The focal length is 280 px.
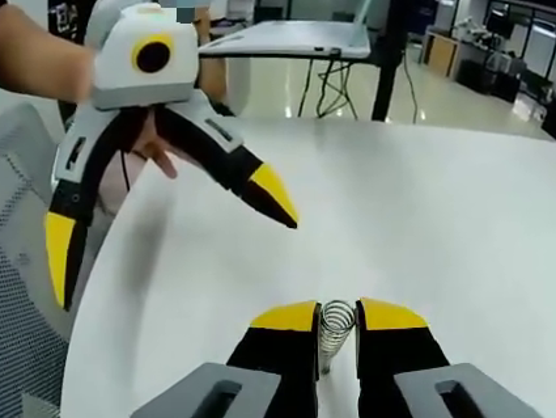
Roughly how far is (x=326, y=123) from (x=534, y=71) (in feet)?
17.812

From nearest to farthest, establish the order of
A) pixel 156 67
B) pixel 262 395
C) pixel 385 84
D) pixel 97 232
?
pixel 262 395 < pixel 156 67 < pixel 97 232 < pixel 385 84

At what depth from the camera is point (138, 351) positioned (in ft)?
0.599

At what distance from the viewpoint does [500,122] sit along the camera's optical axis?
258.9 centimetres

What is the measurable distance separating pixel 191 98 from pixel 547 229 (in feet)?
1.585

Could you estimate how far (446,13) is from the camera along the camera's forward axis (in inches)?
146.07

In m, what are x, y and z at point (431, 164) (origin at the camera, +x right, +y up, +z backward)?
(0.243, 0.069, -0.389)

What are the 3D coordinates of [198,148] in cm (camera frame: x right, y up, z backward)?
(-5.7, 4.1, -18.7)

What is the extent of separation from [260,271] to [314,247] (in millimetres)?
60

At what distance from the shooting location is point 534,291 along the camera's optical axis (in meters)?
0.199

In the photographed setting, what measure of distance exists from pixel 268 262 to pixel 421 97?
3.565 m

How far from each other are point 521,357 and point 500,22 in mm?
5198

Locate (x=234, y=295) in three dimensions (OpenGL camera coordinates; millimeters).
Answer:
(-39, -74, -230)

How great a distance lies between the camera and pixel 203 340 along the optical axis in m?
0.197

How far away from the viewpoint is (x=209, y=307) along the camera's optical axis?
8.66 inches

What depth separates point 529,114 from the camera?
114.19 inches

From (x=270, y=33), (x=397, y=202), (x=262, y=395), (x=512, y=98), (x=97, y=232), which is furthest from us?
(x=512, y=98)

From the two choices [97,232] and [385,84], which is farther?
[385,84]

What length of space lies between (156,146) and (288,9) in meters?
5.348

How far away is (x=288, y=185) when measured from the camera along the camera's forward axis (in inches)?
13.60

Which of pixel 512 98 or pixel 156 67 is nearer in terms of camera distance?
pixel 156 67

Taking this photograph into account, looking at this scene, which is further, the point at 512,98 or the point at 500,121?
the point at 512,98

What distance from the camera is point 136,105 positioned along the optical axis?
0.159 metres
